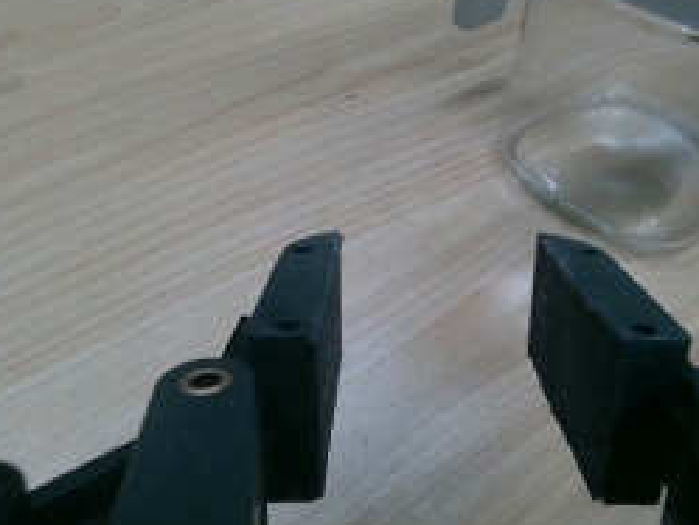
I'd like the distance from the camera to the spot at pixel (400, 377). Tell me briefly. -> Somewhere near 14.7 centimetres.
How much farther from the camera is the spot at pixel (428, 214) than the spot at pixel (562, 366)? Tell me briefly. -> Close to 9.4 centimetres.
the depth at the spot at pixel (94, 178)? Tell me briefly. -> 19.5 centimetres.
For this image, determine the depth of the spot at pixel (7, 284). Answer in a sentence. -> I'd say 16.7 centimetres.
What's the camera's distance to the spot at pixel (178, 175)? Tell me briefly. -> Maybe 19.5 centimetres.
Give me the depth of the spot at pixel (54, 332). Answer in a sentence. -> That's 15.7 centimetres.
In three-dimensional space, how far apart are the spot at pixel (562, 366) and the spot at pixel (178, 175)? Tell me briefly. -> Around 14.4 centimetres, point to point.
